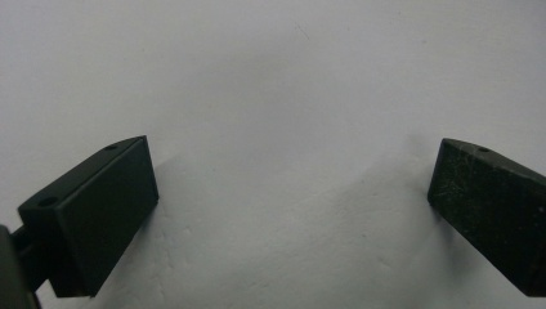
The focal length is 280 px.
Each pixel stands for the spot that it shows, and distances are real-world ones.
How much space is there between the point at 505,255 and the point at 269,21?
148mm

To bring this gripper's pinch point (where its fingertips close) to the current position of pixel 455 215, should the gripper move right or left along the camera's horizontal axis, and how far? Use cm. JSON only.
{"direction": "right", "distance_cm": 4.8}

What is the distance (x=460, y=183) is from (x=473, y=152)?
0.034 ft

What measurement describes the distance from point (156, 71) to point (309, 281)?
0.128m

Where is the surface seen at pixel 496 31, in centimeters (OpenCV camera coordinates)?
(13.0, -7.2, 16.1)

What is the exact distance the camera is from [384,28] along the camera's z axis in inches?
6.31

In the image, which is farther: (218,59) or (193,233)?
(218,59)

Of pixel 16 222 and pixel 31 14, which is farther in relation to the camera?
pixel 31 14

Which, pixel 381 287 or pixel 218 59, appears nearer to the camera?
pixel 381 287

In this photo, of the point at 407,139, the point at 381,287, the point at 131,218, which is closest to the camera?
the point at 131,218

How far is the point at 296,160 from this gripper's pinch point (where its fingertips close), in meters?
0.023

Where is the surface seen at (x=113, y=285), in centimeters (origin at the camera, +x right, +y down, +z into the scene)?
(-6.7, 5.5, 11.7)

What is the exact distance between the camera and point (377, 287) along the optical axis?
118 millimetres

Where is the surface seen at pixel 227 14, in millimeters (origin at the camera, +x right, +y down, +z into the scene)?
(-26, -80, 159)

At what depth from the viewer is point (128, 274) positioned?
0.387ft

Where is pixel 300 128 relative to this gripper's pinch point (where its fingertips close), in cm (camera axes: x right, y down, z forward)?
(0.4, -1.5, 2.8)

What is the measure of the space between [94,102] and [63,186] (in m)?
0.091

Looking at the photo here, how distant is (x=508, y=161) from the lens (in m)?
0.075

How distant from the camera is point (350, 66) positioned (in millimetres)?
151

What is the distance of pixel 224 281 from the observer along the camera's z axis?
0.387ft

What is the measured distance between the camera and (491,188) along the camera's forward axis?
0.075 metres

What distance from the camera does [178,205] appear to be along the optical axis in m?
0.127

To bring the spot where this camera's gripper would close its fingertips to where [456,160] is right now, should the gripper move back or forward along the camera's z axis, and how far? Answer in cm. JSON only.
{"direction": "back", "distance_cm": 2.5}

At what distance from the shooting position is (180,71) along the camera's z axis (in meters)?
0.147

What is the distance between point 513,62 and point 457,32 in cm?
3.4

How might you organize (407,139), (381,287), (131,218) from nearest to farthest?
(131,218)
(381,287)
(407,139)

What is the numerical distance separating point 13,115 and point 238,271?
135 millimetres
